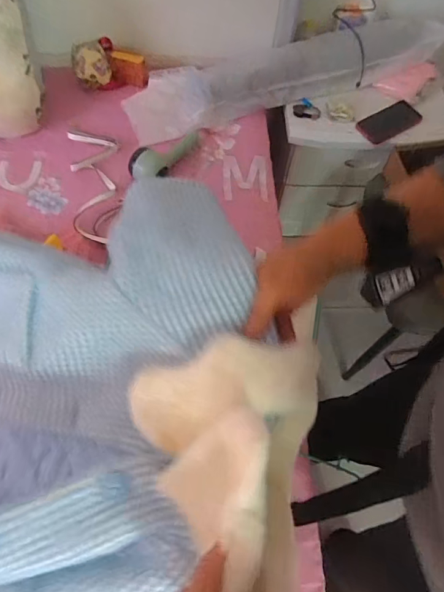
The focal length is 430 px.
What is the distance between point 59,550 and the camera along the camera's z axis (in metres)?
0.332

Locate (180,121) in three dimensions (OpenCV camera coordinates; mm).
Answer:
(-96, -403, 996)

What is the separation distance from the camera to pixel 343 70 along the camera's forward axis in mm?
1098

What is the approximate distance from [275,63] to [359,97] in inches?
9.08

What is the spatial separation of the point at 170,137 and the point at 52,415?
0.745 metres

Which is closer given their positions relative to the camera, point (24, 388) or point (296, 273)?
point (296, 273)

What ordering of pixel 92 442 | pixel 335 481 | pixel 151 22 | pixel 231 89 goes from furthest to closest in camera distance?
pixel 151 22 → pixel 231 89 → pixel 335 481 → pixel 92 442

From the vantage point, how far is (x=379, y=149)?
1.054 meters

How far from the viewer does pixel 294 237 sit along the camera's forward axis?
143.5 cm

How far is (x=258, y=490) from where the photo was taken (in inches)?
12.35

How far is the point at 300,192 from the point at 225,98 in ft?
1.202

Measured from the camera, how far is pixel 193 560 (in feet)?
1.084

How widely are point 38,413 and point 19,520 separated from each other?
136 mm

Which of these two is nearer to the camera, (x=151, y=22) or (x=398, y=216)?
(x=398, y=216)

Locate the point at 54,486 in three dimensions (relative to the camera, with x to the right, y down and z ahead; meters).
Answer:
(-0.169, 0.193, 0.437)

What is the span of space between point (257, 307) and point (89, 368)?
0.589 ft

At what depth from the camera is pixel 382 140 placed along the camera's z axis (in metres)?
1.059

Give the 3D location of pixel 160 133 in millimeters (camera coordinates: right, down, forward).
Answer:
(-141, -376, 1000)

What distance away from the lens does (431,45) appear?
1.071 metres

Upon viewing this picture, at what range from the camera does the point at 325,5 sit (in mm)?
1126

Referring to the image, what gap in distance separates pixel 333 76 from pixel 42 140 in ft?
2.392

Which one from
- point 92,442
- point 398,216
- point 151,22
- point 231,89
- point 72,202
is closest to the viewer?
point 398,216

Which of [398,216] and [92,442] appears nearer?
[398,216]
